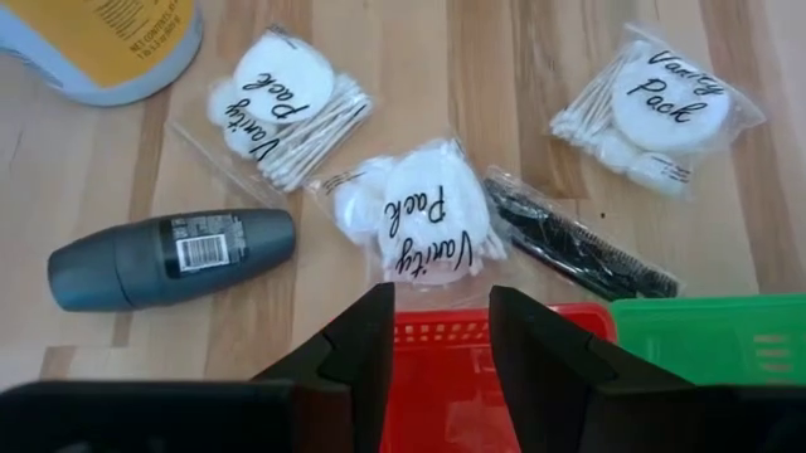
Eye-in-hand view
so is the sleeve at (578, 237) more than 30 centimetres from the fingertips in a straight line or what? No.
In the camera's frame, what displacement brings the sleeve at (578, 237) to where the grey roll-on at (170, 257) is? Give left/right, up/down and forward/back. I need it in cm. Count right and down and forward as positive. [-21.6, +0.9, -3.9]
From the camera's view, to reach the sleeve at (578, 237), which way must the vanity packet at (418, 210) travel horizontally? right
